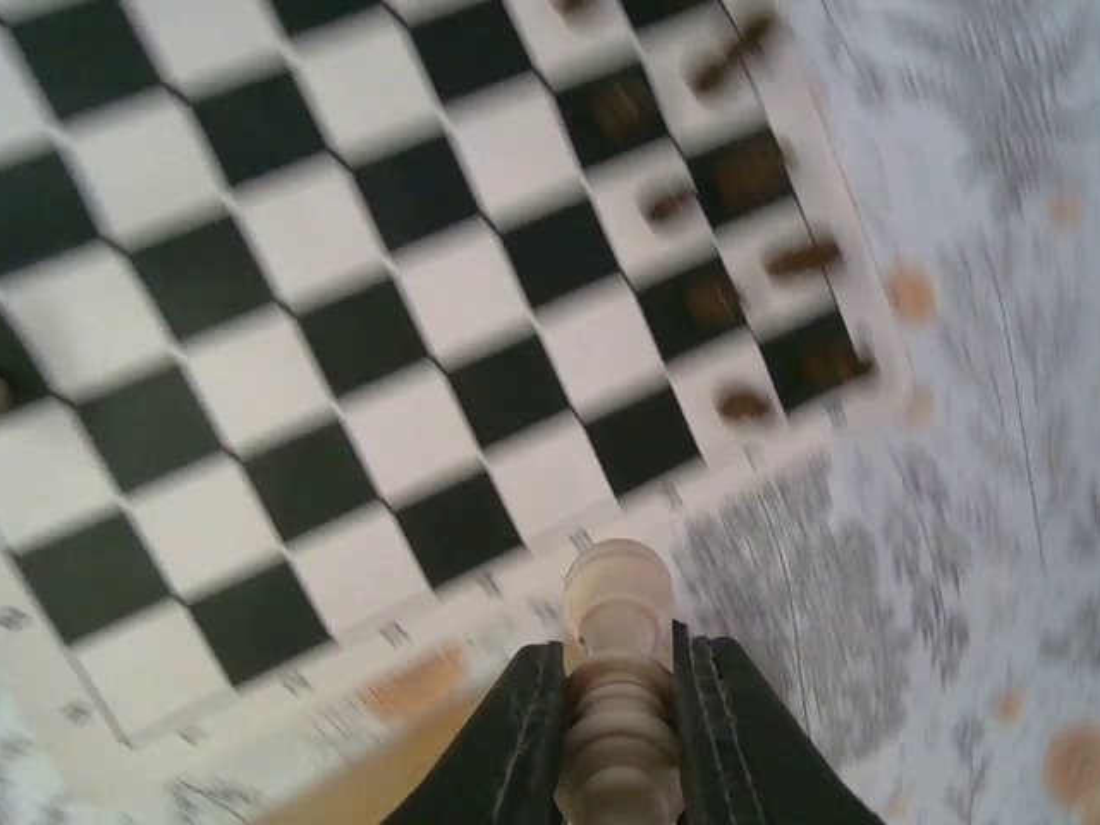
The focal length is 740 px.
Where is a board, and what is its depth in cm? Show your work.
Pixel: (272, 224)
Edge pixels: (12, 398), (899, 398)
Apparent span = 899 - 12 = 887 px
Real span: about 31.1 cm
Depth = focal length * real span / apparent span = 740 * 31.1 / 887 = 25.9 cm
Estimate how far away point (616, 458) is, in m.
0.274
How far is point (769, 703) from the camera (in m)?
0.072
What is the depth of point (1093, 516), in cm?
32.4
